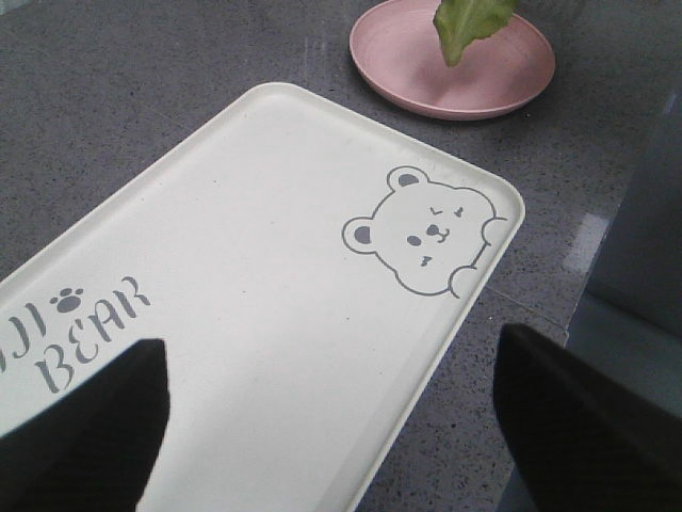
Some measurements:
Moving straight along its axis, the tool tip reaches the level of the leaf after thirty-five centimetres.
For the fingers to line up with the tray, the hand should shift four centimetres to the left.
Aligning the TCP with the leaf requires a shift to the right.
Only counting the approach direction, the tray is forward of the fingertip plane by twenty-four centimetres.
